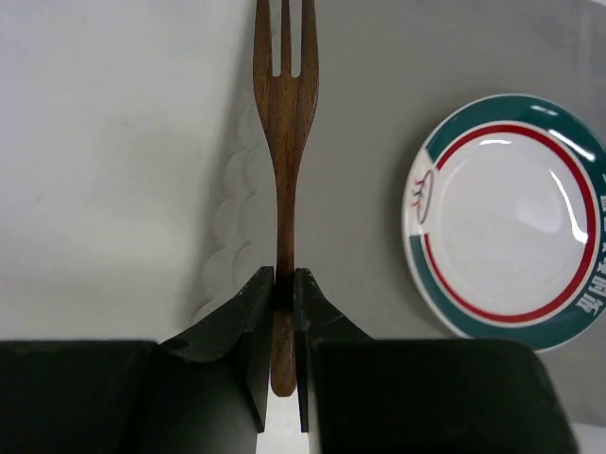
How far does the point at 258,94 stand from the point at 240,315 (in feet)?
0.272

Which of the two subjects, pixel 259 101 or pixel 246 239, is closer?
pixel 259 101

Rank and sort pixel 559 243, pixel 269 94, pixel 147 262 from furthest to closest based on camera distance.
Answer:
pixel 559 243 → pixel 147 262 → pixel 269 94

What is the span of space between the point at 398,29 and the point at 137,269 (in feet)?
0.867

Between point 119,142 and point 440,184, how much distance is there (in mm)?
234

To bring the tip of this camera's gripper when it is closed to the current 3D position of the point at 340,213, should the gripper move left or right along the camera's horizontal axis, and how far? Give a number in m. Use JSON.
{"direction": "right", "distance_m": 0.032}

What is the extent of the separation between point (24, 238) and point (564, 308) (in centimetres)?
40.1

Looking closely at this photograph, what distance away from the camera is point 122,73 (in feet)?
0.834

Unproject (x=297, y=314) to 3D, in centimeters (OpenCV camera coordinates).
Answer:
(-0.2, 2.1, 9.4)

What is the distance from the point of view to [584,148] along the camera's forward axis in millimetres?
298

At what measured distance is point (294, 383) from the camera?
0.520 ft

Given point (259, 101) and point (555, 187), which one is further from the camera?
point (555, 187)

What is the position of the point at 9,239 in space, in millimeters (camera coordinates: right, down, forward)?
(-193, 5, 239)

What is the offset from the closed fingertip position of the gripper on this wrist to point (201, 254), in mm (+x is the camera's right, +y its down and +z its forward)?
(-68, 0, 112)

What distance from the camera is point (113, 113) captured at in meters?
0.252

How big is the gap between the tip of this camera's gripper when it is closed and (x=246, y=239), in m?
0.123

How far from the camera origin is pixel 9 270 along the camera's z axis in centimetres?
23.9

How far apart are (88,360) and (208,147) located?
9.73 inches

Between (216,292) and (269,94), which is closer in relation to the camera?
(269,94)

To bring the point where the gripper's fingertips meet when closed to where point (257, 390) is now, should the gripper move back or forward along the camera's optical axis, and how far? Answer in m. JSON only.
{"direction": "back", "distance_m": 0.071}

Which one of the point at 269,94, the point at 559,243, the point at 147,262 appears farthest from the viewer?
the point at 559,243

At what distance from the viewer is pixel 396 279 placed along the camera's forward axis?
280 mm

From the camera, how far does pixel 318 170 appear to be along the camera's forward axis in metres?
0.277

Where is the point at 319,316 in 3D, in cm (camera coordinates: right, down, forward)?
(0.3, 2.1, 9.1)

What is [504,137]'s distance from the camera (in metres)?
0.293

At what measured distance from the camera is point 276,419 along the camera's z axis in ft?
0.883

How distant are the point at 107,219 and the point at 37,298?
6.7cm
